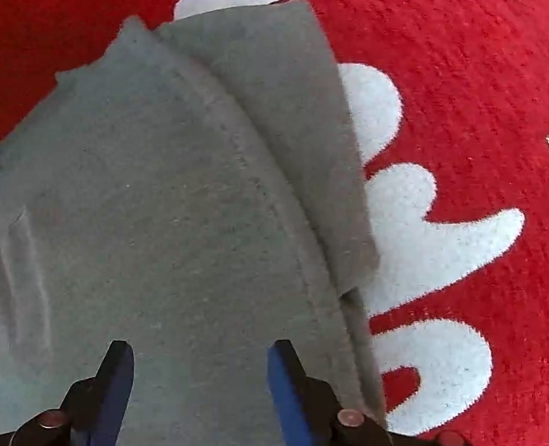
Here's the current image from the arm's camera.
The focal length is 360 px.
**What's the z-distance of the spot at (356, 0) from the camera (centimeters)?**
It's about 17.6 cm away.

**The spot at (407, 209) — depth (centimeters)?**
The depth is 15.7 cm.

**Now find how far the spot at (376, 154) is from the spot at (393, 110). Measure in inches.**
roughly 1.0 in

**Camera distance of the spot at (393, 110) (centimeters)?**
Around 16.4 cm.

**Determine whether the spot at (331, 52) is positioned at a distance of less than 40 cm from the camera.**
yes

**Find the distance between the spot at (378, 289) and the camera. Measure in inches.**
Roughly 6.2 in.

